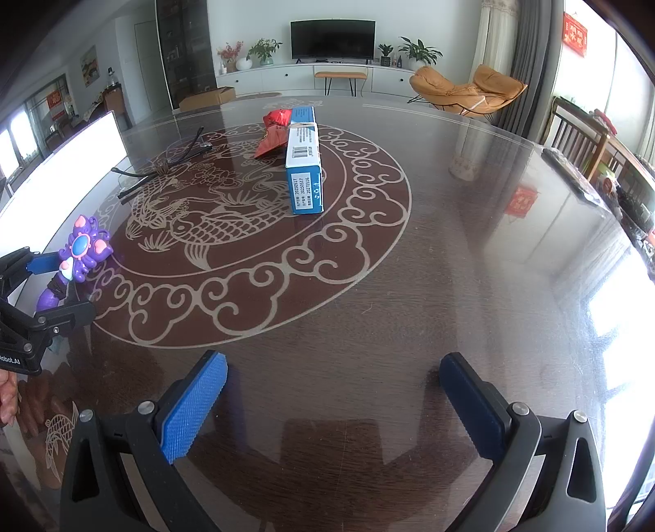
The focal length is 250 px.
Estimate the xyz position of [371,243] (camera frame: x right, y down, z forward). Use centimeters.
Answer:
(2.6, -2.4, 16.1)

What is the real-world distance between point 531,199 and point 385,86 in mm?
2598

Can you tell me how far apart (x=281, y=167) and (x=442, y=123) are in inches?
12.00

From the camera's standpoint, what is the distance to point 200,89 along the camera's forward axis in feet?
7.118

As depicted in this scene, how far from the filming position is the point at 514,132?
61.62 inches

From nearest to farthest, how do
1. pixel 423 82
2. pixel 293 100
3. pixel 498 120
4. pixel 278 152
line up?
pixel 278 152 < pixel 293 100 < pixel 423 82 < pixel 498 120

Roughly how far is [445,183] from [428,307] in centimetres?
14.5

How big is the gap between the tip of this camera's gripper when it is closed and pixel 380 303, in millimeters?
35

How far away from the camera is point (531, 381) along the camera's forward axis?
0.334 feet

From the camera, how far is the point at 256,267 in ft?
0.487

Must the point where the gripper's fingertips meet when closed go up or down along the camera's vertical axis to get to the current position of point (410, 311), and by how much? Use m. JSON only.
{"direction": "up", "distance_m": 0.020}

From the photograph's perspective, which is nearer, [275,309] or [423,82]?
[275,309]

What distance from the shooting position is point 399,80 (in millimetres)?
1883

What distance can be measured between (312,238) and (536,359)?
0.165 m

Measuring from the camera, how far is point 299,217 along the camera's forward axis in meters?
0.176

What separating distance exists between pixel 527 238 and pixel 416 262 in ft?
0.403

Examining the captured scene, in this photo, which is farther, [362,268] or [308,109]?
[308,109]

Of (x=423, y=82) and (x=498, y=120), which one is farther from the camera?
(x=498, y=120)

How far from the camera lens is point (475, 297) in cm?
13.6

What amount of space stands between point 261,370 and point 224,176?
0.628ft

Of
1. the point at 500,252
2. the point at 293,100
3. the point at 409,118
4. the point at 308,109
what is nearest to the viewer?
the point at 500,252

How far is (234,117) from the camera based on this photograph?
348 mm

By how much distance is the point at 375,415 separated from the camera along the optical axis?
100 millimetres

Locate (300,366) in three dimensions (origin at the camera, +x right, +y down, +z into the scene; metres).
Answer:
(-0.015, 0.040, 0.114)

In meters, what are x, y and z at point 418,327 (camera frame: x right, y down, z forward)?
(0.046, 0.024, 0.126)

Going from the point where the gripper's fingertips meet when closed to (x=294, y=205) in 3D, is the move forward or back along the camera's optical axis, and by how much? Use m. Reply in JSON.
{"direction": "forward", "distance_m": 0.039}

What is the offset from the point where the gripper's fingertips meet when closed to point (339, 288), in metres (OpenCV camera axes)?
(0.003, -0.032, 0.011)
